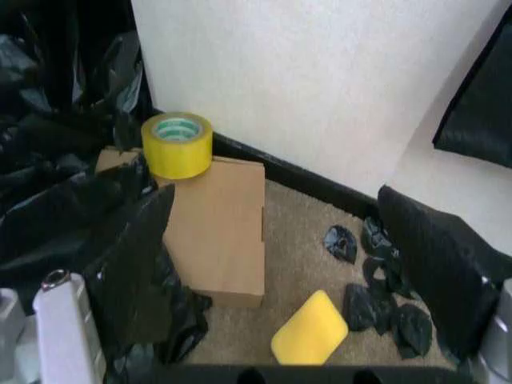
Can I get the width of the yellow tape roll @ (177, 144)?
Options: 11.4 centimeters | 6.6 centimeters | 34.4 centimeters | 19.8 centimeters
11.4 centimeters
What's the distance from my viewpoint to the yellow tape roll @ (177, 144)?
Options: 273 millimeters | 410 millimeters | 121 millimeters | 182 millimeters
410 millimeters
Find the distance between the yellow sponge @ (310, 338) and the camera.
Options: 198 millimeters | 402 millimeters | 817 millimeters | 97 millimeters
402 millimeters
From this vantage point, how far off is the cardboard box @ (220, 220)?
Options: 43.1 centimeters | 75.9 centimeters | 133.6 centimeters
43.1 centimeters
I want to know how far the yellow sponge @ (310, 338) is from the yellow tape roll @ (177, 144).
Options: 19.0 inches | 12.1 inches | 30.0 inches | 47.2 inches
12.1 inches
